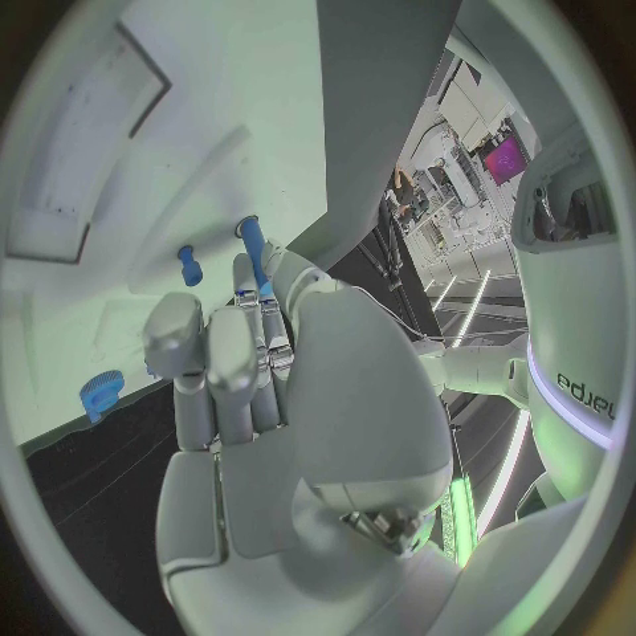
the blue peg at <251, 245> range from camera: 123 millimeters
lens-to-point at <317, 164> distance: 132 millimeters
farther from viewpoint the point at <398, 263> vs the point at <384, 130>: the point at <398, 263>
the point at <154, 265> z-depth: 89 millimeters
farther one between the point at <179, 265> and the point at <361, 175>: the point at <361, 175>
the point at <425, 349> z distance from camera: 383 millimeters
